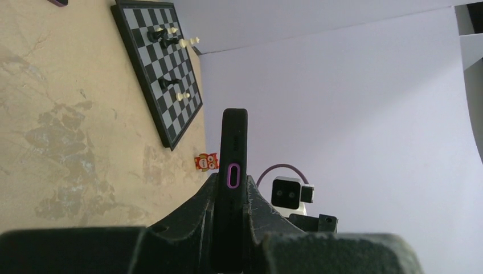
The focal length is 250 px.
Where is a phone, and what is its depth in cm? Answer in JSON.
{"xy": [226, 237], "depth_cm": 9.7}
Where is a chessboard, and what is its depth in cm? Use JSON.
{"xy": [141, 16], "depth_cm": 50.9}
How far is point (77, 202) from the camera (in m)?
0.32
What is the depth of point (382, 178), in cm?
79.3
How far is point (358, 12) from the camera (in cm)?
82.9
